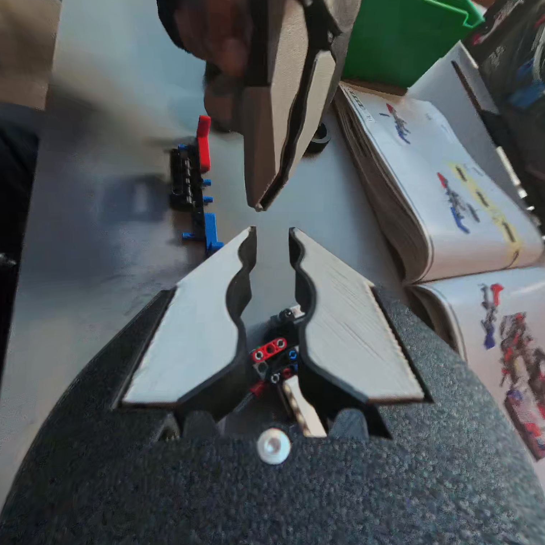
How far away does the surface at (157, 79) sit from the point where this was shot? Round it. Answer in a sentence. The camera sees the surface at (157, 79) at a depth of 25 centimeters.
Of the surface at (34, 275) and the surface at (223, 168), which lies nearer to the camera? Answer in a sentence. Of the surface at (223, 168) and the surface at (34, 275), the one nearer the lens is the surface at (34, 275).
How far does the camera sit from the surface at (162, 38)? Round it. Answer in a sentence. From the viewpoint of this photo, the surface at (162, 38) is 27 centimeters away.
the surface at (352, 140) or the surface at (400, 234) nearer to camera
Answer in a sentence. Looking at the surface at (352, 140) and the surface at (400, 234), what sits nearer the lens is the surface at (400, 234).
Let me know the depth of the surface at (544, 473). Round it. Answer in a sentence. Relative to the camera, the surface at (544, 473) sits at a depth of 25 centimeters.
